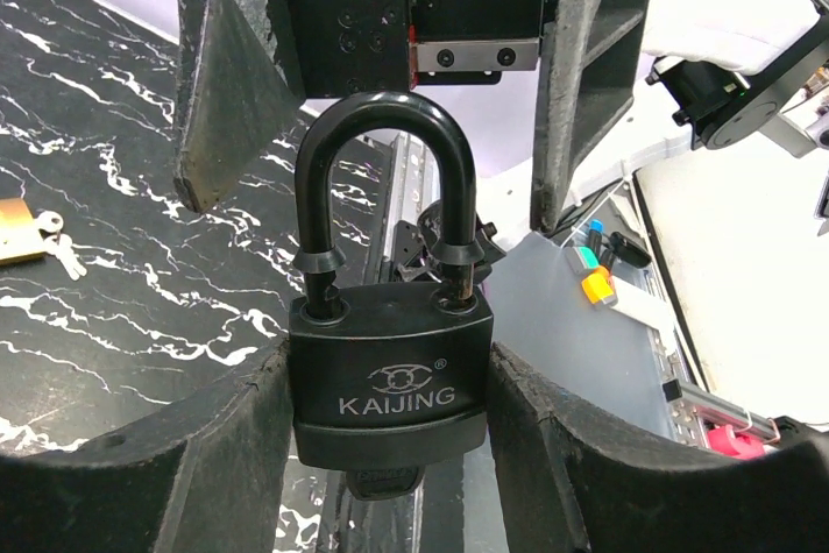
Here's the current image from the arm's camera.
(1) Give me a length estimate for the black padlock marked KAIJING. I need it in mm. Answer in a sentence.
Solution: The physical length of the black padlock marked KAIJING comes to roughly 95 millimeters.
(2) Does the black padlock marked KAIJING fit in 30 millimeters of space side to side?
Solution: no
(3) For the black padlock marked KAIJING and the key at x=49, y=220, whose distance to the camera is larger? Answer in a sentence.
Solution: Between the black padlock marked KAIJING and the key at x=49, y=220, the one lying at greater depth is the key.
